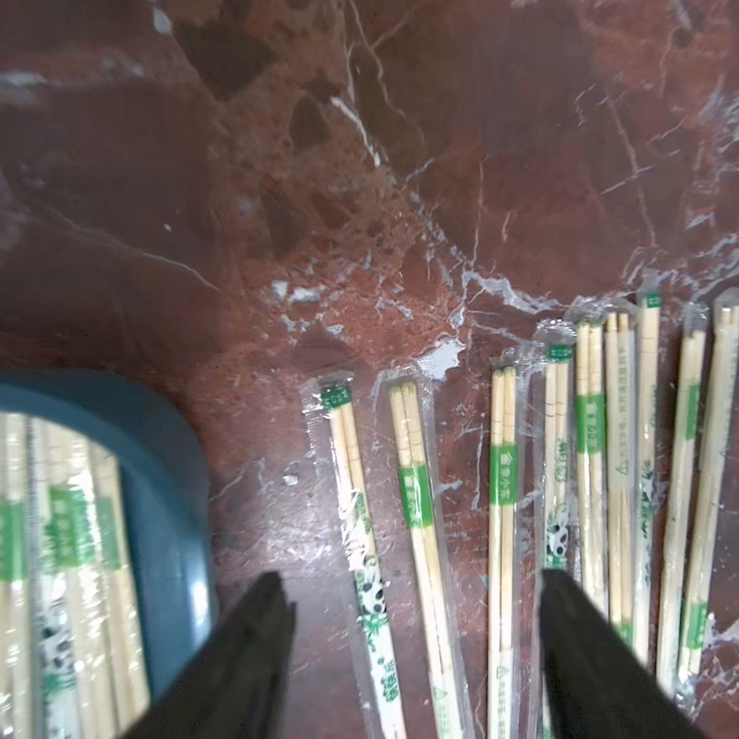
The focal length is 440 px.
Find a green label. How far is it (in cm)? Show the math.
Position in the image: (418, 492)
Edge pixels: (413, 467), (420, 527)
Apparent size = sqrt((420 - 413)^2 + (527 - 467)^2) = 60 px
Actual size: about 2.6 cm
Depth = focal length * actual size / apparent size = 440 * 2.6 / 60 = 19.1 cm
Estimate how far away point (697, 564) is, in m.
0.239
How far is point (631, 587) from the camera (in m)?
0.229
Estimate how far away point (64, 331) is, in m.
0.152
